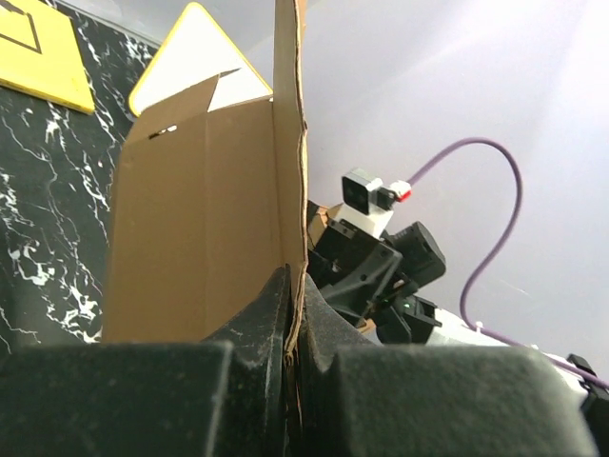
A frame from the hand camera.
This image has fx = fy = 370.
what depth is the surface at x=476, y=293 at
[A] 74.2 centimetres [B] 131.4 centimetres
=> [A] 74.2 centimetres
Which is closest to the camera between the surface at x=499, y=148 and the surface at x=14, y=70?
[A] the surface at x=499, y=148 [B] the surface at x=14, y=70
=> [B] the surface at x=14, y=70
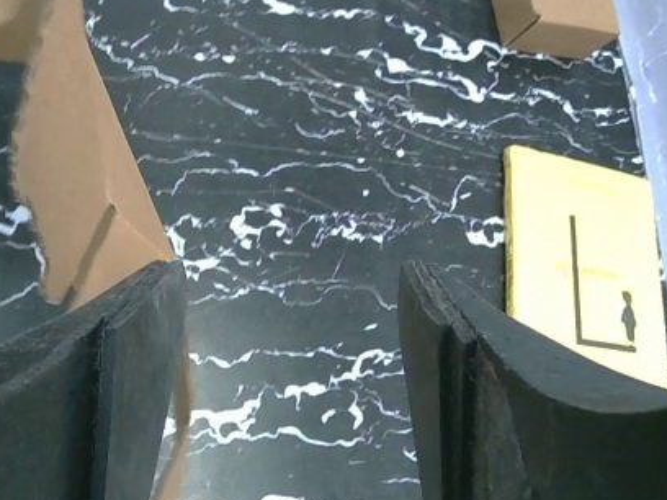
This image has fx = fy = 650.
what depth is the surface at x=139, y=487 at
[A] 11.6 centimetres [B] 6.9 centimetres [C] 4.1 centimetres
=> [A] 11.6 centimetres
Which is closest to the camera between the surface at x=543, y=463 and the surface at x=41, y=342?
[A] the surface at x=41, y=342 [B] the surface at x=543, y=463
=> [B] the surface at x=543, y=463
